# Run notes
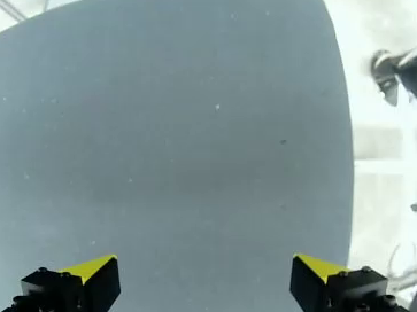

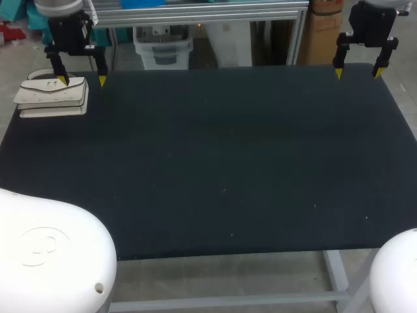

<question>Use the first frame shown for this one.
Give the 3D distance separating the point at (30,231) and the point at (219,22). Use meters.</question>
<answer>0.463 m.</answer>
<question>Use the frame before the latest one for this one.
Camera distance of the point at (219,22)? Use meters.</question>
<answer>0.340 m.</answer>
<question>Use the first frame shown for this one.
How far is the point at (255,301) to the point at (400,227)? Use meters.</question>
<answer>1.384 m.</answer>
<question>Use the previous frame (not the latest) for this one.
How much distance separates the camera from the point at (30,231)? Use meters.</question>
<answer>0.318 m.</answer>
